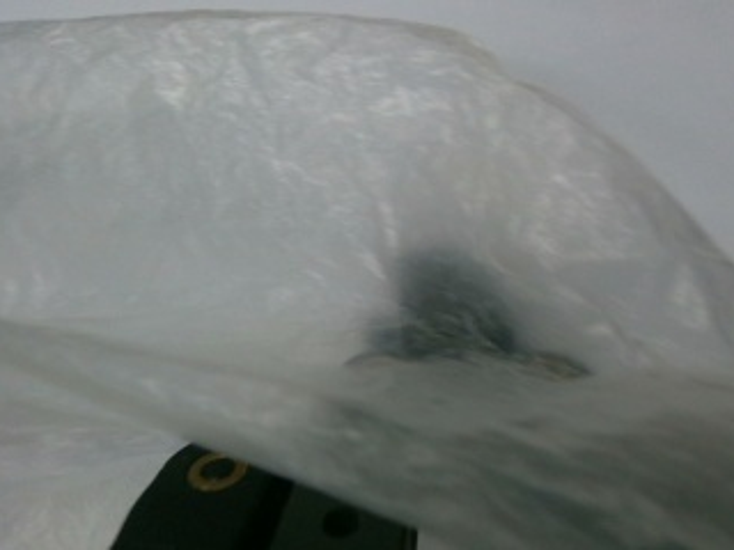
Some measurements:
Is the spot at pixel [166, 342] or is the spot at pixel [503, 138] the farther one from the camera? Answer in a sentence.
The spot at pixel [166, 342] sits farther back.
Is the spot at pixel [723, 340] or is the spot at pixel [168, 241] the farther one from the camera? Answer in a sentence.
The spot at pixel [168, 241] sits farther back.
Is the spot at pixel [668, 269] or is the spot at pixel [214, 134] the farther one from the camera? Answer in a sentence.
The spot at pixel [214, 134] sits farther back.
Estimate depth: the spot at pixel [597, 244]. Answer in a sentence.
Its depth is about 9.0 cm.
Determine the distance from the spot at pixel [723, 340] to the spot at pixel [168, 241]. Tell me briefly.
~12.4 cm
